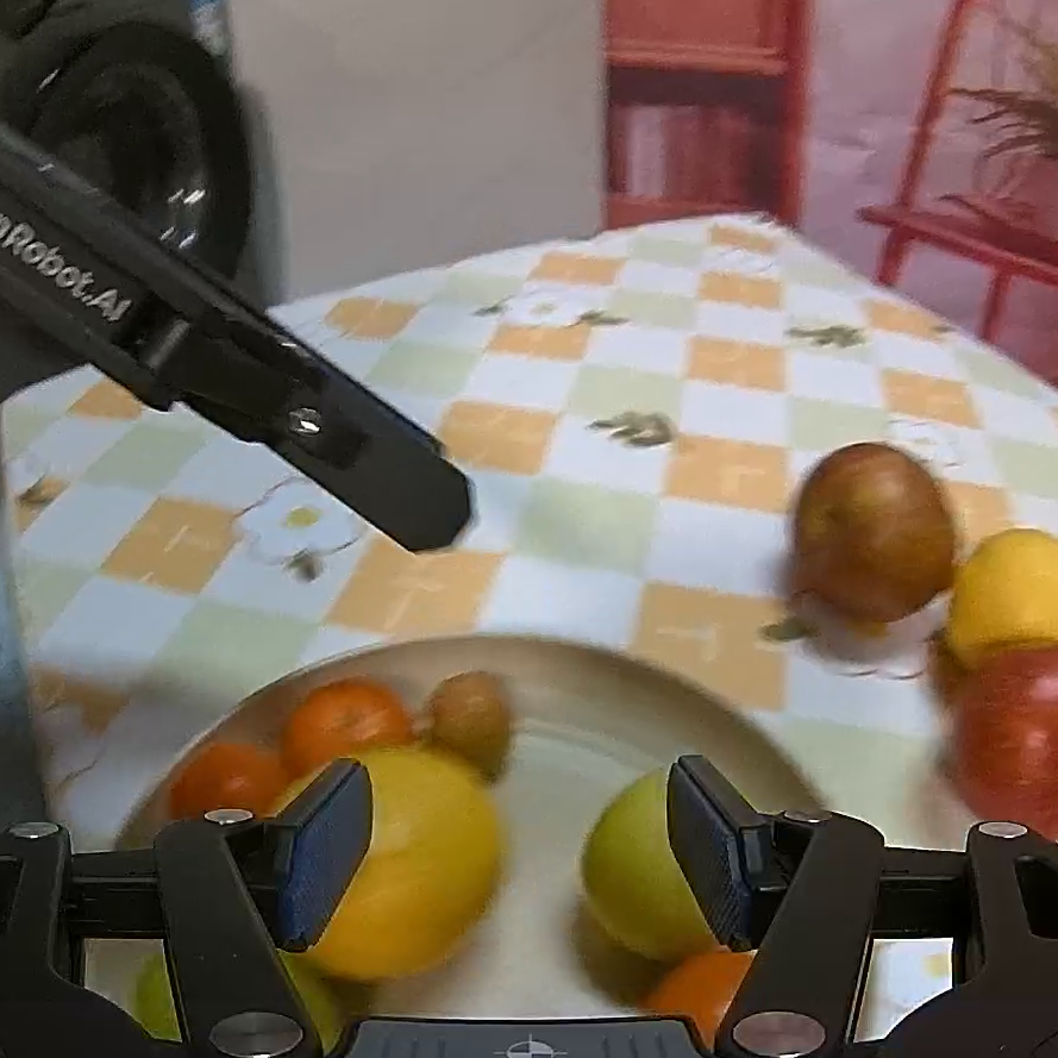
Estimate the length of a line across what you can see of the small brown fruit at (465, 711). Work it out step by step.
Real span: about 2.7 cm
Edge pixels: (432, 691), (512, 740)
Apparent span = sqrt((512 - 432)^2 + (740 - 691)^2) = 94 px
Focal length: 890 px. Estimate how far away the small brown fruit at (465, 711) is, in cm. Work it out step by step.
Distance from the camera = focal length * real span / apparent span = 890 * 2.7 / 94 = 25.6 cm
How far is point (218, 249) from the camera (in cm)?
121.0
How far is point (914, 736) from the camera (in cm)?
27.3
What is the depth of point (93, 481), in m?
0.40
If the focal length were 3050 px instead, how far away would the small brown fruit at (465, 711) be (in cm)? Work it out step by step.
Distance from the camera = focal length * real span / apparent span = 3050 * 2.7 / 94 = 87.6 cm
